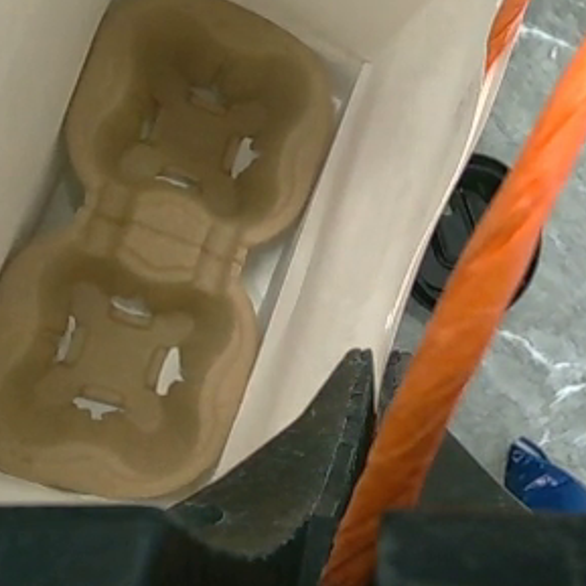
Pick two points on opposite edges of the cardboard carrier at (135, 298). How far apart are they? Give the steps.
True span ≈ 19.2 cm
Opposite edges: (58, 487), (252, 12)
Span in pixels = sqrt((252 - 58)^2 + (487 - 12)^2) = 513 px
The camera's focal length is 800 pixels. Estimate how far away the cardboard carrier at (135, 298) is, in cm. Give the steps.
Depth = focal length * true span / span in pixels = 800 * 19.2 / 513 = 29.9 cm
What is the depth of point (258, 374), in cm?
32.0
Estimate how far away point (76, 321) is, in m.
0.294
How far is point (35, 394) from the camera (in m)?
0.287
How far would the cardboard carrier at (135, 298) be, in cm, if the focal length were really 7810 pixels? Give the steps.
Depth = focal length * true span / span in pixels = 7810 * 19.2 / 513 = 292.3 cm
